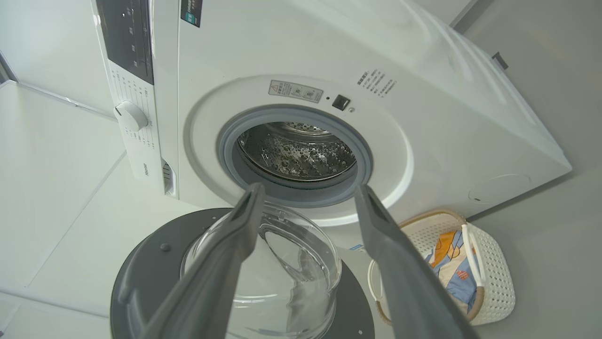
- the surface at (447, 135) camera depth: 35 centimetres
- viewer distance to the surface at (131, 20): 27 centimetres
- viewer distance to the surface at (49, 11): 80 centimetres
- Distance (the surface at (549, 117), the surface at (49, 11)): 160 centimetres
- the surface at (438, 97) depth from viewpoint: 30 centimetres
